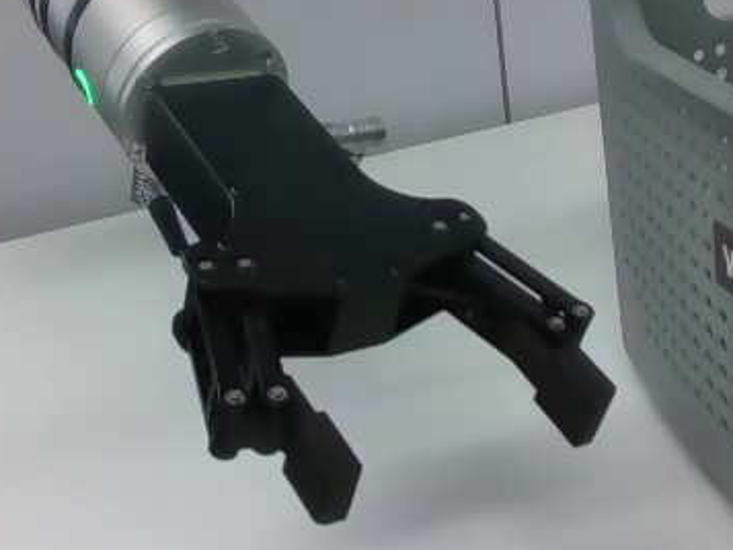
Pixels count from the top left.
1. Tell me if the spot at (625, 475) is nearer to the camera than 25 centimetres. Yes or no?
no
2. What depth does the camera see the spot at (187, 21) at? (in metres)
Approximately 0.385 metres.
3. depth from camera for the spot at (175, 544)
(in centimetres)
About 46.6 centimetres from the camera.
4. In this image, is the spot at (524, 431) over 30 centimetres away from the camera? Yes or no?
yes
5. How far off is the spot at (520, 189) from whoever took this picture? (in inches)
Close to 28.3 inches.
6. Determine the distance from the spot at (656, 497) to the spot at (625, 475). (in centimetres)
approx 1.7 centimetres
